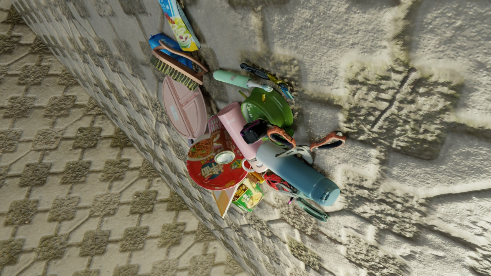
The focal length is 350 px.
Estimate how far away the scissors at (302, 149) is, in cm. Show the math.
Edge pixels: (268, 136), (344, 143)
Actual size across the view: about 16.1 cm
Apparent size = sqrt((344 - 268)^2 + (143 - 136)^2) = 76 px
Depth = focal length * actual size / apparent size = 350 * 16.1 / 76 = 74.1 cm
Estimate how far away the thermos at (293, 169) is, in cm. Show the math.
Edge pixels: (259, 146), (336, 200)
Actual size across the view: about 22.7 cm
Apparent size = sqrt((336 - 259)^2 + (200 - 146)^2) = 94 px
Depth = focal length * actual size / apparent size = 350 * 22.7 / 94 = 84.5 cm
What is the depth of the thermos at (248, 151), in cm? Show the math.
Edge pixels: (225, 106), (265, 171)
Actual size across the view: about 20.4 cm
Apparent size = sqrt((265 - 225)^2 + (171 - 106)^2) = 76 px
Depth = focal length * actual size / apparent size = 350 * 20.4 / 76 = 93.9 cm
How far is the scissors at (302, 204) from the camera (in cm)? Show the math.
Edge pixels: (278, 190), (329, 217)
Actual size across the view: about 15.6 cm
Apparent size = sqrt((329 - 278)^2 + (217 - 190)^2) = 58 px
Depth = focal length * actual size / apparent size = 350 * 15.6 / 58 = 94.1 cm
